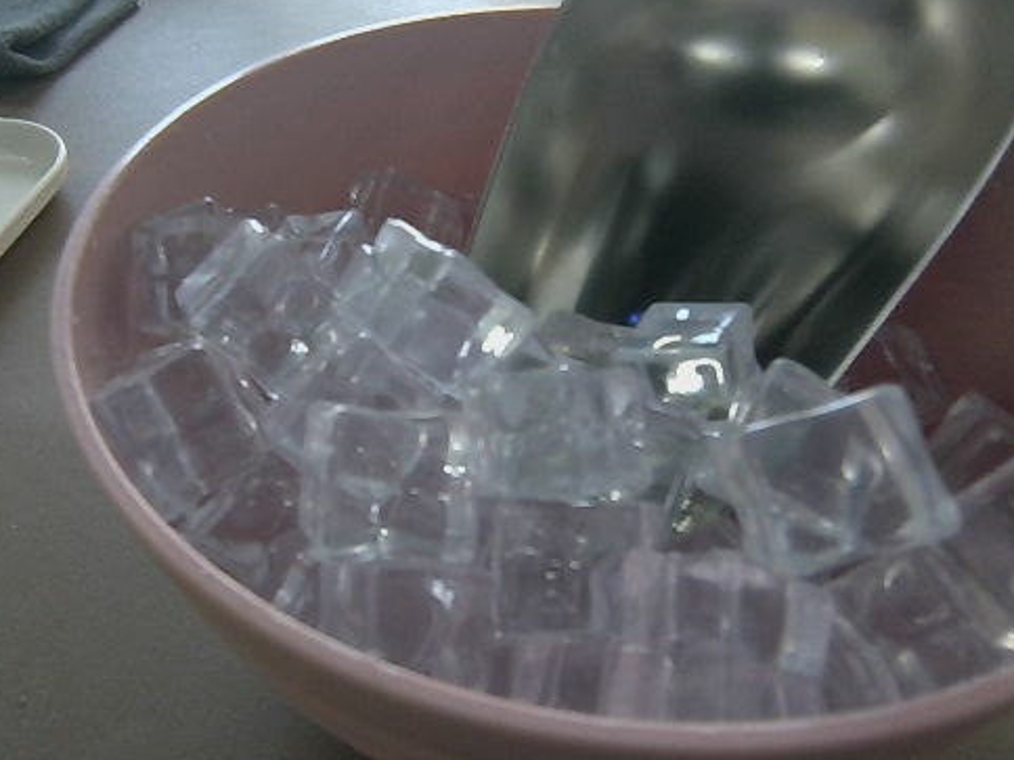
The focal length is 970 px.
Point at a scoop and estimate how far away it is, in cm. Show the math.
Position in the image: (769, 101)
Opposite edges: (561, 9), (964, 210)
Apparent size = sqrt((964 - 561)**2 + (210 - 9)**2) = 450 px
True size ~ 9.7 cm
Distance = focal length * true size / apparent size = 970 * 9.7 / 450 = 20.9 cm
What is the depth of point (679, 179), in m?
0.206
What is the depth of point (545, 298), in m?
0.218
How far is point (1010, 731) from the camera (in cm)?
20.9
